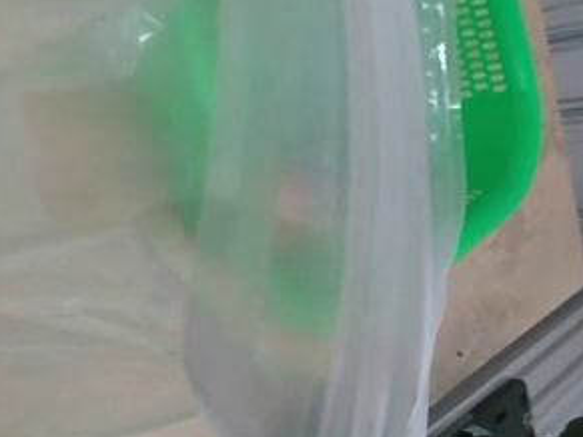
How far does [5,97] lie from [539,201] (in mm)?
490

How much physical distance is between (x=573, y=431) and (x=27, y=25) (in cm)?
41.8

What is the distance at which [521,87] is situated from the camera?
496 mm

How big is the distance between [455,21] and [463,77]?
3.8cm

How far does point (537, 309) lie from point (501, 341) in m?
0.061

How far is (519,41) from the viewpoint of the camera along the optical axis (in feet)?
1.607

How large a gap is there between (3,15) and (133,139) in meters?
0.081

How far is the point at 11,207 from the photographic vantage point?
354 millimetres

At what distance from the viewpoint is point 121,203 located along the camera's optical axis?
1.226ft

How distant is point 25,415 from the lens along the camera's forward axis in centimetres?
36.2

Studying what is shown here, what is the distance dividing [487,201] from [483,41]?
107 millimetres

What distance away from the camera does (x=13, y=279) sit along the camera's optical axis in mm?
354

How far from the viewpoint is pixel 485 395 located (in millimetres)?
623

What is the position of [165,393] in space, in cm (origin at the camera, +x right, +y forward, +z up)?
(-6.4, 40.4, -8.8)

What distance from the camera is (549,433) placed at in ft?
2.280

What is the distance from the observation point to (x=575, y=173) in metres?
0.795

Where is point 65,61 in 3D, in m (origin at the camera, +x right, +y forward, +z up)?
(-0.105, 0.359, 0.073)

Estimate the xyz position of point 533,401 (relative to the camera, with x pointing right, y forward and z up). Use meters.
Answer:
(0.207, 0.676, -0.155)
